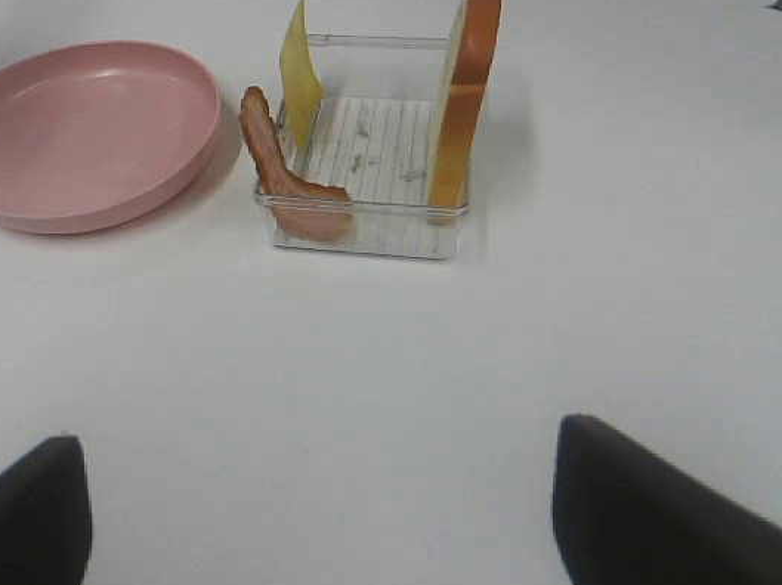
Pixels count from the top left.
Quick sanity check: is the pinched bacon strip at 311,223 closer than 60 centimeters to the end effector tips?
Yes.
